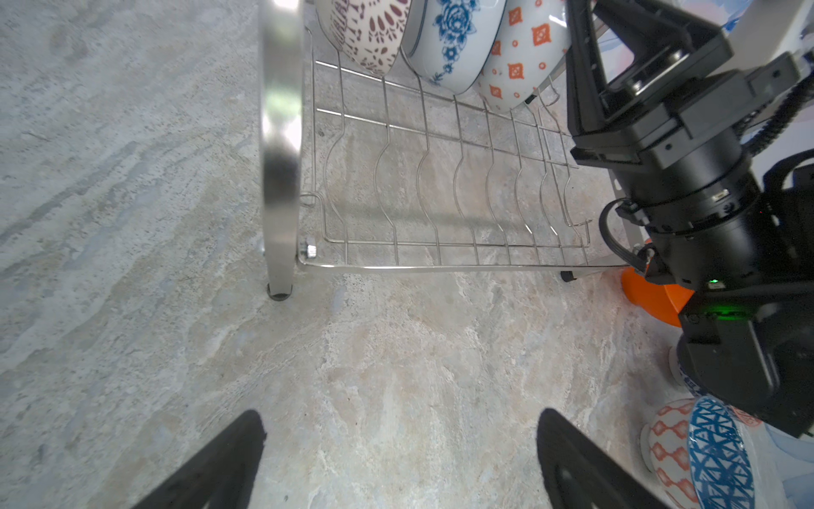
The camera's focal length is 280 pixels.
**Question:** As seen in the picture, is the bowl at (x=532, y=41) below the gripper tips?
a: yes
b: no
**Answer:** b

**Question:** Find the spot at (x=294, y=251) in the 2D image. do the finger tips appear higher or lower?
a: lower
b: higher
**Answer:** a

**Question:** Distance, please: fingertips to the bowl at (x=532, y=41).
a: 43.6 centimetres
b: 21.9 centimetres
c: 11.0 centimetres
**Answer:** b

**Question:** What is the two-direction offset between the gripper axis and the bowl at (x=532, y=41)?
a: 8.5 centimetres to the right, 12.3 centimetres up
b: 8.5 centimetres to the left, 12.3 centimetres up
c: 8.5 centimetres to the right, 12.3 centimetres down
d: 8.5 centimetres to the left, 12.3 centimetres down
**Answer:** a

